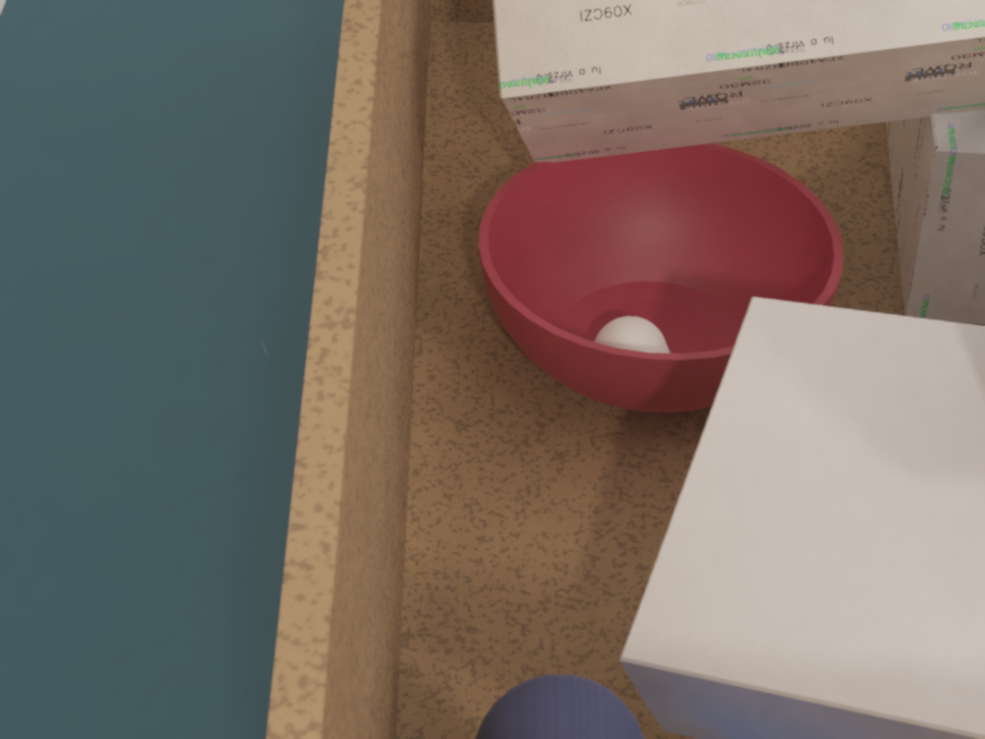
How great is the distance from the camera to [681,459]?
67.8 cm

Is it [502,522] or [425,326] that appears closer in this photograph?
[502,522]

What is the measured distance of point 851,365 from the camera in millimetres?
552

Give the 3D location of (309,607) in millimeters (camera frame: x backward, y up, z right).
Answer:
(-337, -38, -29)

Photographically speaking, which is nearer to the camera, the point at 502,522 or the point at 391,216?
the point at 391,216

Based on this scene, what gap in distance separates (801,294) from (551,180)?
0.093 meters

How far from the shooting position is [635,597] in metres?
0.633

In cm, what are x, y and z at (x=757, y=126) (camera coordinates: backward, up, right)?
(-69.8, 8.0, 8.7)

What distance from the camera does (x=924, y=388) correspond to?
1.773ft

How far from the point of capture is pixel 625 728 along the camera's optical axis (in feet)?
1.661

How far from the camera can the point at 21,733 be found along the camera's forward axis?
0.596m

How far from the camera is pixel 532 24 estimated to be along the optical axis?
0.657m

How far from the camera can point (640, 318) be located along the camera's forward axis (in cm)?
68.6

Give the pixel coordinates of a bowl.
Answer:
(651, 265)

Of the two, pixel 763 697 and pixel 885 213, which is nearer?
pixel 763 697

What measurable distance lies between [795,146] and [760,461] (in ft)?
0.947

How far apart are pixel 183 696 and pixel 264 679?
23 millimetres

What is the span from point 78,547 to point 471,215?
20.4cm
